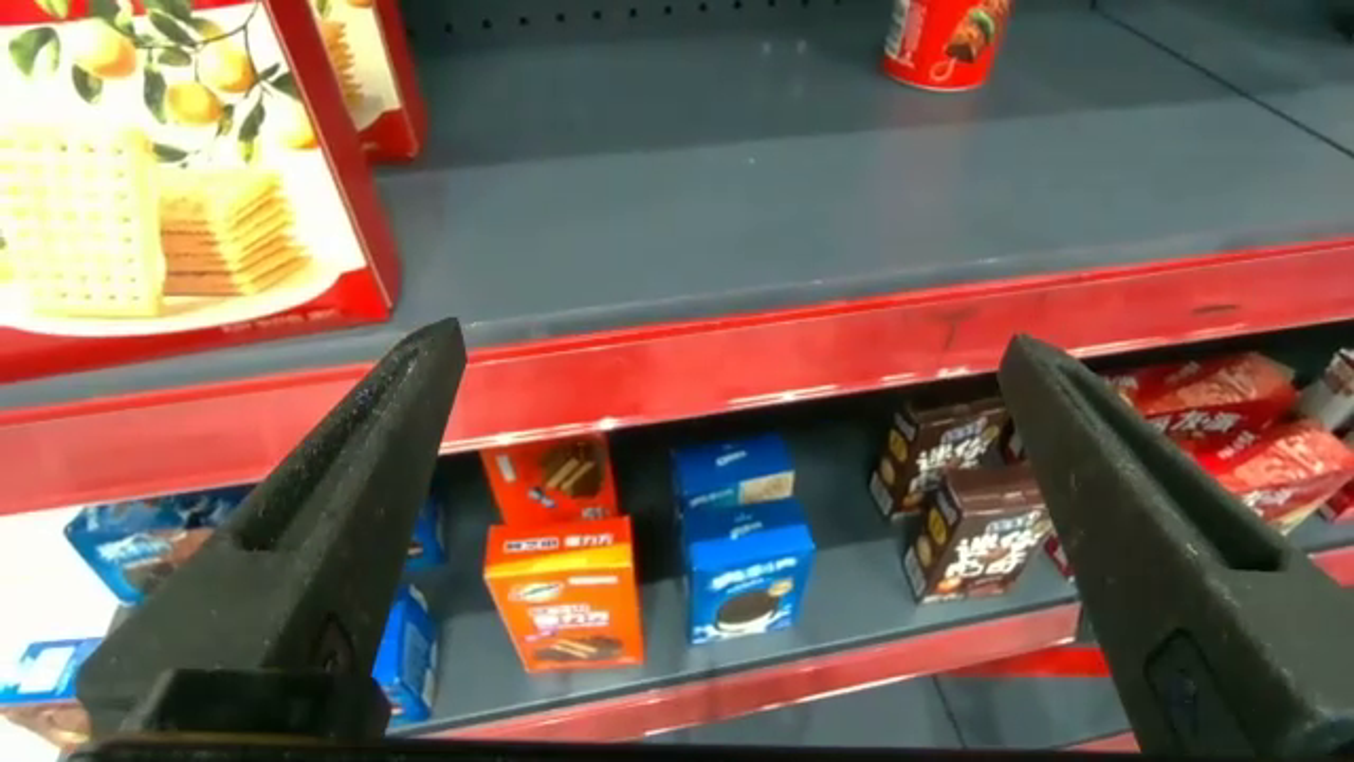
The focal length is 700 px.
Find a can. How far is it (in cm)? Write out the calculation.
Position in the image: (946, 32)
Opposite edges: (885, 45), (997, 45)
Size in the image = 997 - 885 = 112 px
Physical size ~ 6.1 cm
Distance = focal length * physical size / size in the image = 700 * 6.1 / 112 = 38.1 cm
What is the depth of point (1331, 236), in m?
0.316
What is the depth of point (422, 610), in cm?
56.4
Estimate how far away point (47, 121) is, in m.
0.191
